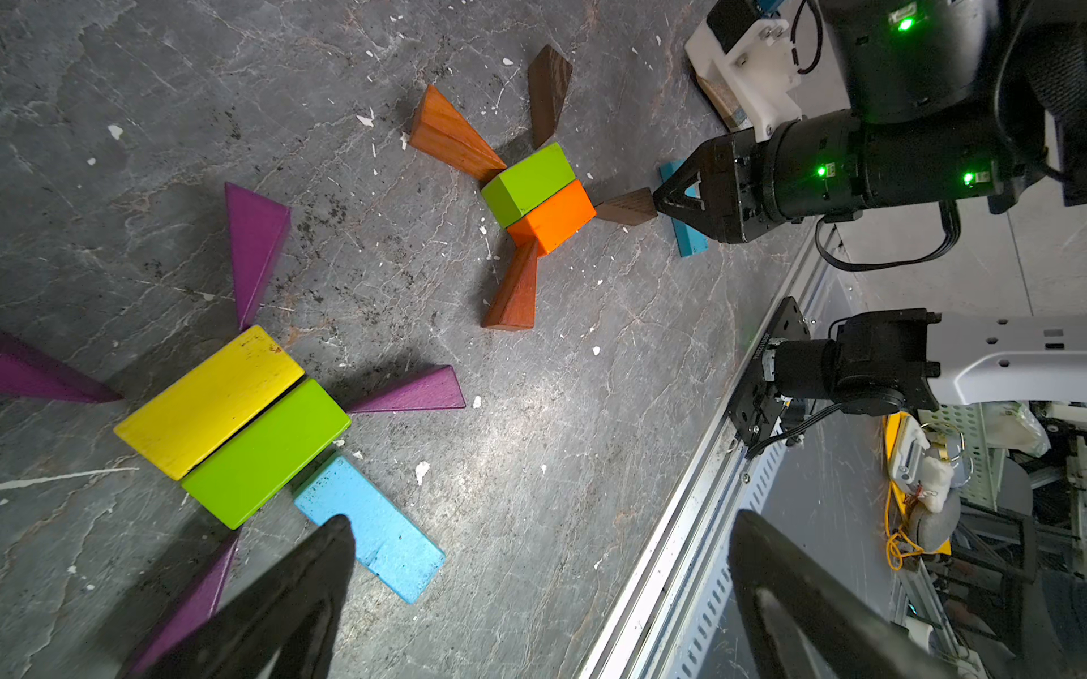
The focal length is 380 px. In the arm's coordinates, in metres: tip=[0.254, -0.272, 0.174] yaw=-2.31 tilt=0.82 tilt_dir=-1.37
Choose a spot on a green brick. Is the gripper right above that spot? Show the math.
Green brick: pixel (251, 468)
Where the gripper would land: (400, 455)
Gap right in the image ≈ -0.069 m
Gap up in the image ≈ 0.005 m, after correcting for the viewing angle (in raw pixels, the point is below the landing spot)
Image right, in the arm's axes = (cos(yaw), sin(yaw)) = (cos(-2.31), sin(-2.31)) = (-0.674, -0.739)
Image up, in the arm's axes = (-sin(yaw), cos(yaw)) = (0.739, -0.674)
Move = gap right × image right + gap up × image up = -0.069 × (-0.674, -0.739) + 0.005 × (0.739, -0.674) = (0.050, 0.048) m
Goal = tip + move = (0.254, -0.272) + (0.050, 0.048) = (0.304, -0.224) m
Length of the move = √(0.050² + 0.048²) = 0.069 m
Lined up (within 0.02 m)? 0.069 ≥ 0.02, so no
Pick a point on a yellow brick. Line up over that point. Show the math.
Yellow brick: pixel (190, 418)
Where the gripper would land: (400, 455)
Gap right in the image ≈ -0.092 m
Gap up in the image ≈ 0.025 m
Image right, in the arm's axes = (cos(yaw), sin(yaw)) = (cos(-2.31), sin(-2.31)) = (-0.674, -0.739)
Image up, in the arm's axes = (-sin(yaw), cos(yaw)) = (0.739, -0.674)
Move = gap right × image right + gap up × image up = -0.092 × (-0.674, -0.739) + 0.025 × (0.739, -0.674) = (0.080, 0.051) m
Goal = tip + move = (0.254, -0.272) + (0.080, 0.051) = (0.334, -0.221) m
Length of the move = √(0.080² + 0.051²) = 0.095 m
Lined up before moving (within 0.02 m)? 0.095 ≥ 0.02, so no
